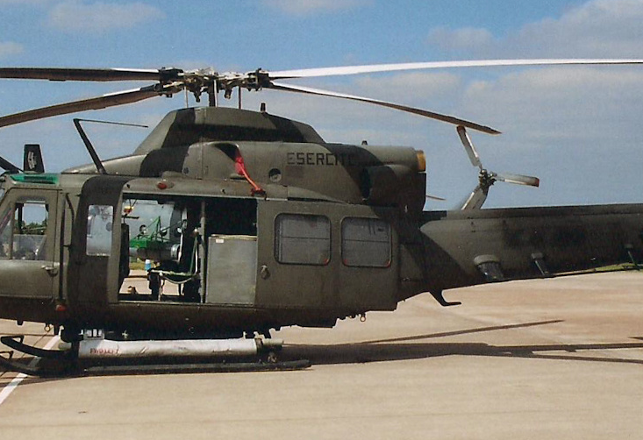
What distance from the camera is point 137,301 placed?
11.8 m

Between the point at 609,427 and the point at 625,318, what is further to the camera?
the point at 625,318

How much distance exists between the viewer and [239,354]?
1192 centimetres

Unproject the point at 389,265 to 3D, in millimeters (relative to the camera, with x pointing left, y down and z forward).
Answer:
(-891, 587, 12615)

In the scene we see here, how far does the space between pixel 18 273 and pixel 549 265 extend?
7.11 meters

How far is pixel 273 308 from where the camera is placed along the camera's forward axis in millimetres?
12048

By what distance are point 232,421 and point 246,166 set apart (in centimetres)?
428

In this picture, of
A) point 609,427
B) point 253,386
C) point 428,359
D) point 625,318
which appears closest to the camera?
point 609,427

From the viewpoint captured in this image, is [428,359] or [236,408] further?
[428,359]

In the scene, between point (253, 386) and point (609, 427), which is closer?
point (609, 427)

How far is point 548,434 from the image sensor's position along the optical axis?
792cm

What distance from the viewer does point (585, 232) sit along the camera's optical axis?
13.7 metres

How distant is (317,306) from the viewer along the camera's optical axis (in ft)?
40.2

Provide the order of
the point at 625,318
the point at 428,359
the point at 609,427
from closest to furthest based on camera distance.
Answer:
the point at 609,427, the point at 428,359, the point at 625,318

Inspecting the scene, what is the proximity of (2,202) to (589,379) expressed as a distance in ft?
23.6

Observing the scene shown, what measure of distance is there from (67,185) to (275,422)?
4729 mm

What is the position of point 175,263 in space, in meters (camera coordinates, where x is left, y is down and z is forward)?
(1.89, 0.56, 12.59)

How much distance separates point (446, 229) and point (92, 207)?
15.6 feet

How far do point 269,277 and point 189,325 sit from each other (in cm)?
116

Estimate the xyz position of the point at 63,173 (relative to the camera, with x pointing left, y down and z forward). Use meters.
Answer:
(3.18, -0.58, 12.03)

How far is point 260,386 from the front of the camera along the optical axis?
35.0 feet

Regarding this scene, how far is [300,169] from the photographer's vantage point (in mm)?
12335

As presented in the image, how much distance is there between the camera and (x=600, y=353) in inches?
545
